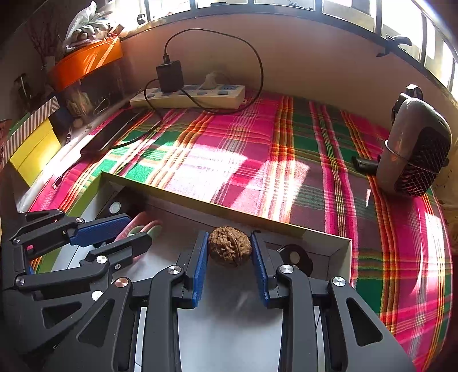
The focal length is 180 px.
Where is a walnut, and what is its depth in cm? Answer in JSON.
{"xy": [229, 247], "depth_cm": 10.3}
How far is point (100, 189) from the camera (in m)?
0.16
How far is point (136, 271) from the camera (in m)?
0.12
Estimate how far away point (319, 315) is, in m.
0.09
